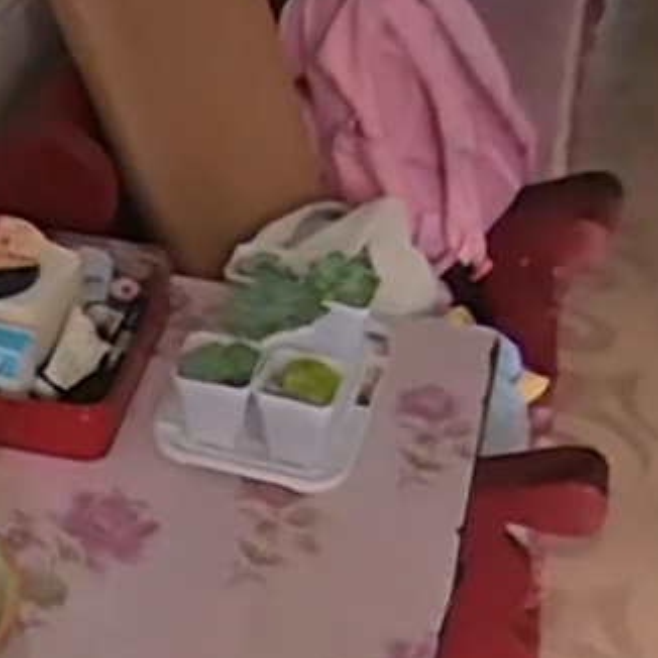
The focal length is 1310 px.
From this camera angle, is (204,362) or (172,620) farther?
(204,362)

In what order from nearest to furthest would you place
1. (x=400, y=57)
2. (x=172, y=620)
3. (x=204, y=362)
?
1. (x=172, y=620)
2. (x=204, y=362)
3. (x=400, y=57)

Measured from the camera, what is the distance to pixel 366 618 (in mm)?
976

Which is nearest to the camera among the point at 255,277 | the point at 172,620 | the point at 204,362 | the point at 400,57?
the point at 172,620

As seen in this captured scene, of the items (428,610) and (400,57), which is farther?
(400,57)

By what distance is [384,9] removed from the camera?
1.713 metres

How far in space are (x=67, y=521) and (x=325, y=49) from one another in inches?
32.78

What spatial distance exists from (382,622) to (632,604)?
1.143m

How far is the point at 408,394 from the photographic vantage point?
118.3cm

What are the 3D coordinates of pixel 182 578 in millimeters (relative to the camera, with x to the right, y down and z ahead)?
(-112, 190, 989)

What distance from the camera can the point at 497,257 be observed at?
181.8 centimetres

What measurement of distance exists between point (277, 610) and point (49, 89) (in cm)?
72.1

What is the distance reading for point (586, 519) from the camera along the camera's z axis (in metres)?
1.406

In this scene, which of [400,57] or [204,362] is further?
[400,57]

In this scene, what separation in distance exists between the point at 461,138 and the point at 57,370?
871 millimetres

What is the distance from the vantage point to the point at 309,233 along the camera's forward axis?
163.8 cm

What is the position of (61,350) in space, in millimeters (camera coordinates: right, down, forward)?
(-228, 17, 1115)

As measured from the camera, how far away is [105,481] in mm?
1056

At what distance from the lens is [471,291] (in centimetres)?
188.7

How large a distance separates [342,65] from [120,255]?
54.7 cm

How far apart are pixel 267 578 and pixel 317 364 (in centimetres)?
19.2

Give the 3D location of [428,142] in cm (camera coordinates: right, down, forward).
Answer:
(12.8, -24.1, 178.7)

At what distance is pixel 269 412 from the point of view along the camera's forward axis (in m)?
1.072
